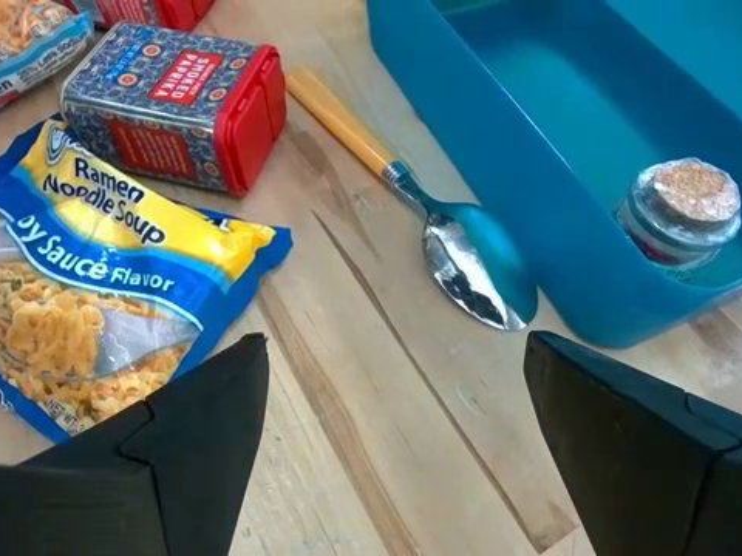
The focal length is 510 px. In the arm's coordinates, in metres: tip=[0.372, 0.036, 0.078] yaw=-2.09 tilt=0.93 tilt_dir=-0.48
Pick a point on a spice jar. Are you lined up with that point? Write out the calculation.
Spice jar: pixel (682, 209)
Where the gripper would land if it went straight down: (403, 457)
Gap right in the image ≈ 0.096 m
Gap up in the image ≈ 0.069 m
Image right, in the arm's axes = (cos(yaw), sin(yaw)) = (cos(-2.09), sin(-2.09)) = (-0.496, -0.868)
Image up, in the arm's axes = (-sin(yaw), cos(yaw)) = (0.868, -0.496)
Move = gap right · image right + gap up · image up = 0.096 · (-0.496, -0.868) + 0.069 · (0.868, -0.496) = (0.012, -0.118) m
Target = tip + move = (0.372, 0.036) + (0.012, -0.118) = (0.384, -0.082) m
Length of the move = √(0.012² + (-0.118)²) = 0.119 m
Lined up (within 0.02 m)? 0.119 ≥ 0.02, so no
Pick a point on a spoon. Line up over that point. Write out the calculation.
Spoon: pixel (473, 278)
Where the gripper would land if it went straight down: (403, 457)
Gap right in the image ≈ 0.033 m
Gap up in the image ≈ 0.074 m
Image right, in the arm's axes = (cos(yaw), sin(yaw)) = (cos(-2.09), sin(-2.09)) = (-0.496, -0.868)
Image up, in the arm's axes = (-sin(yaw), cos(yaw)) = (0.868, -0.496)
Move = gap right · image right + gap up · image up = 0.033 · (-0.496, -0.868) + 0.074 · (0.868, -0.496) = (0.048, -0.065) m
Target = tip + move = (0.372, 0.036) + (0.048, -0.065) = (0.420, -0.029) m
Length of the move = √(0.048² + (-0.065)²) = 0.081 m
Lined up to begin with (within 0.02 m)? 0.081 ≥ 0.02, so no
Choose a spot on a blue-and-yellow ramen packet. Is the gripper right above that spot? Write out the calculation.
Blue-and-yellow ramen packet: pixel (71, 295)
Where the gripper would land if it went straight down: (403, 457)
Gap right in the image ≈ -0.118 m
Gap up in the image ≈ 0.048 m
Image right, in the arm's axes = (cos(yaw), sin(yaw)) = (cos(-2.09), sin(-2.09)) = (-0.496, -0.868)
Image up, in the arm's axes = (-sin(yaw), cos(yaw)) = (0.868, -0.496)
Move = gap right · image right + gap up · image up = -0.118 · (-0.496, -0.868) + 0.048 · (0.868, -0.496) = (0.100, 0.079) m
Target = tip + move = (0.372, 0.036) + (0.100, 0.079) = (0.472, 0.115) m
Length of the move = √(0.100² + 0.079²) = 0.127 m
Lined up (within 0.02 m)? 0.127 ≥ 0.02, so no
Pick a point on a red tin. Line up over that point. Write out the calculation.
Red tin: pixel (180, 101)
Where the gripper would land if it went straight down: (403, 457)
Gap right in the image ≈ -0.092 m
Gap up in the image ≈ 0.137 m
Image right, in the arm's axes = (cos(yaw), sin(yaw)) = (cos(-2.09), sin(-2.09)) = (-0.496, -0.868)
Image up, in the arm's axes = (-sin(yaw), cos(yaw)) = (0.868, -0.496)
Move = gap right · image right + gap up · image up = -0.092 · (-0.496, -0.868) + 0.137 · (0.868, -0.496) = (0.165, 0.012) m
Target = tip + move = (0.372, 0.036) + (0.165, 0.012) = (0.537, 0.048) m
Length of the move = √(0.165² + 0.012²) = 0.165 m
Lined up to begin with (within 0.02 m)? 0.165 ≥ 0.02, so no
